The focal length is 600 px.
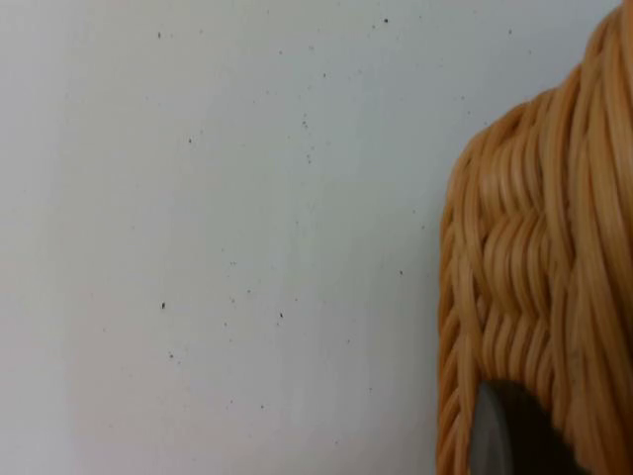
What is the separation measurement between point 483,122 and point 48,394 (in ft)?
0.522

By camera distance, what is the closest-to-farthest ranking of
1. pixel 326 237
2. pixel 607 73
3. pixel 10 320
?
1. pixel 607 73
2. pixel 10 320
3. pixel 326 237

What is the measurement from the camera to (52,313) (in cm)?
15.2

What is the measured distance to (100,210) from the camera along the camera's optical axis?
156mm

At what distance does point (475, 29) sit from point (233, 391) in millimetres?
144

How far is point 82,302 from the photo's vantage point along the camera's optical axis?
15.6cm

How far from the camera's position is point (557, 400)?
0.106m

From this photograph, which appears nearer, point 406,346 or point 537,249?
point 537,249

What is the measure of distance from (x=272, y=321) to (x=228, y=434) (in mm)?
34

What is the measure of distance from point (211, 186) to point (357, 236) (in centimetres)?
4.9

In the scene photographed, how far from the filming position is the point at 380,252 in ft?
0.645

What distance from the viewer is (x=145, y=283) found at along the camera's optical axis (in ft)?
0.538

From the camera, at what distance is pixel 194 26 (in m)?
0.166

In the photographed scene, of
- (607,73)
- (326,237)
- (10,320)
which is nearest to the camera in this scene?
(607,73)

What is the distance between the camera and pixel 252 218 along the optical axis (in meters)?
0.176

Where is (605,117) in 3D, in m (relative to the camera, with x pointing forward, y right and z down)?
(0.102, 0.048, -0.022)

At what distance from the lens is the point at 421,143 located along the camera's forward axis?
0.658 ft

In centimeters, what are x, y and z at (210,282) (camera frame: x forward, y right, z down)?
(17.3, -3.1, 1.0)

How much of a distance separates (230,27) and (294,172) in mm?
44

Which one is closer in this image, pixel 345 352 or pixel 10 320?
pixel 10 320

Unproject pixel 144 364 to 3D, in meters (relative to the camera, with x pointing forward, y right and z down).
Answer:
(0.165, -0.048, 0.032)

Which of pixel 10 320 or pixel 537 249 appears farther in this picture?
pixel 10 320
